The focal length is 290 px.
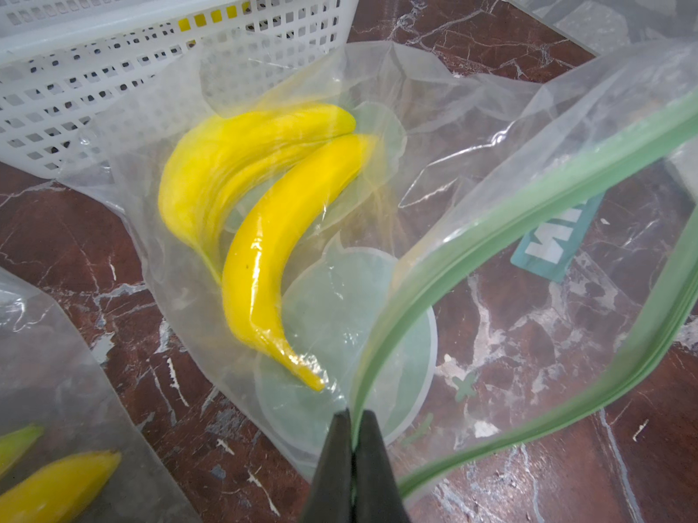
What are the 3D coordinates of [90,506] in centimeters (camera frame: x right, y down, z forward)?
(-13.5, 12.0, 15.7)

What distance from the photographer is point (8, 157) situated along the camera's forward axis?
202mm

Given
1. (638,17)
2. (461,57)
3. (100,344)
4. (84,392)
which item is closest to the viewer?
(84,392)

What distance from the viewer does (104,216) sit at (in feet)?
0.764

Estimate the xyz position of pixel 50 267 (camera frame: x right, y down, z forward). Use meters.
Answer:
(-0.213, 0.004, 0.215)

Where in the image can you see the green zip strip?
(523, 218)

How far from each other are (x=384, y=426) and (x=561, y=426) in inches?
4.43

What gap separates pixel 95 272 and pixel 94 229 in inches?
1.39

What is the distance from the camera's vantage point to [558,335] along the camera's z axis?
208mm

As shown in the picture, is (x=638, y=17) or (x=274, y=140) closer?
(x=274, y=140)

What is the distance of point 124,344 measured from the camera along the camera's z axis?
19.5 centimetres

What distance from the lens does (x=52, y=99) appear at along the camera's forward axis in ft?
0.597

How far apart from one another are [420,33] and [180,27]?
28.1 centimetres

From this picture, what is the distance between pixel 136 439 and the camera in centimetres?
16.6

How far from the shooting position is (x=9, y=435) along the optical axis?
0.161 m

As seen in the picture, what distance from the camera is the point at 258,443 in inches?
6.87

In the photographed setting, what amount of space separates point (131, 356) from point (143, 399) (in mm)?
28

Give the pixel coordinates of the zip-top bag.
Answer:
(460, 113)

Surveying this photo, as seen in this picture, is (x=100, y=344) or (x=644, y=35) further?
(x=644, y=35)
